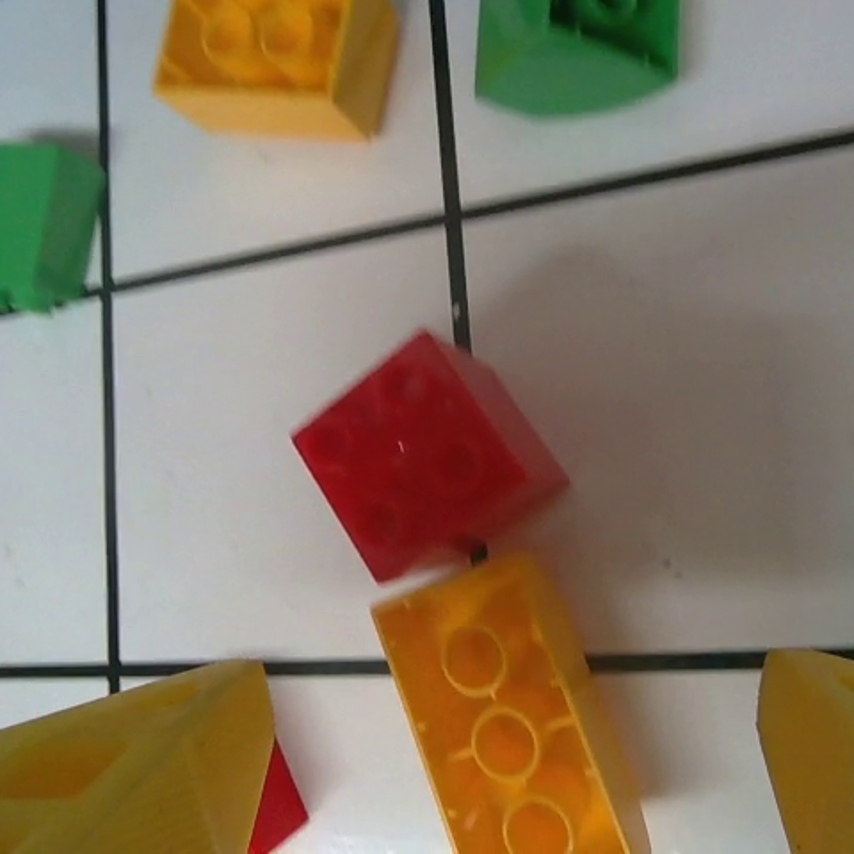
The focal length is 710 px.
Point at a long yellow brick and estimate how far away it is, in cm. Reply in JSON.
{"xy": [506, 710], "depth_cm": 12.5}
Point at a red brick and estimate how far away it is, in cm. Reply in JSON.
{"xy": [427, 456], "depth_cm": 11.8}
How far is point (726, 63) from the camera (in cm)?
14.6
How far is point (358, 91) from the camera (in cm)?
15.5
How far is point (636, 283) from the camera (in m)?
0.15
